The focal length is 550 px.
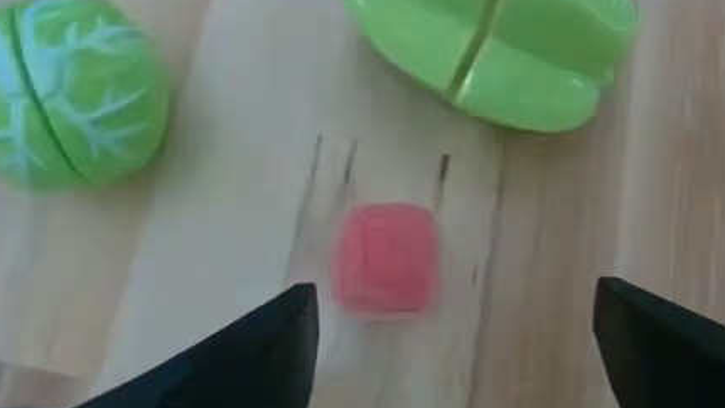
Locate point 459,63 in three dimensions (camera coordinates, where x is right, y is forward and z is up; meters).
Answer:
(0.023, 0.125, 0.033)

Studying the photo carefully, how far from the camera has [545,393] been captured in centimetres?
13.4

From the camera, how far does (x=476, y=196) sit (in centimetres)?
15.0

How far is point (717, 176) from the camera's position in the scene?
14.3cm

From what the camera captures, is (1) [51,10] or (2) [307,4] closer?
(1) [51,10]

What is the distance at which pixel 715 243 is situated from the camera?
0.455ft

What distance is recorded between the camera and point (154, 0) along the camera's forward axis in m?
0.18

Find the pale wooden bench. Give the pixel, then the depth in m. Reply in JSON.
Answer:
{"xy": [196, 306], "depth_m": 0.151}

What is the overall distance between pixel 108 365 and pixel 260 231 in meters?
0.05

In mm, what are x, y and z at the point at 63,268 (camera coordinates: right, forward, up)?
(-83, 158, -18)

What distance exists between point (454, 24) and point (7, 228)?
137 mm

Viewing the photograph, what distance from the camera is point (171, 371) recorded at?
0.07 m

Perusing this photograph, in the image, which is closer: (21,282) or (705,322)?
(705,322)

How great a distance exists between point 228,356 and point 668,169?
129 mm

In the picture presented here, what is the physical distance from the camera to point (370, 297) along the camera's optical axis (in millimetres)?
130

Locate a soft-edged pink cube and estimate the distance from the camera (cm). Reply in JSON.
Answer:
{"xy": [385, 258], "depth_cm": 12.9}

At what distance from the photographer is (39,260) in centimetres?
15.9

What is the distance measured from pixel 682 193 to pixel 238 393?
12.9 centimetres

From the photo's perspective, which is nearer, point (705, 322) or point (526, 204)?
point (705, 322)
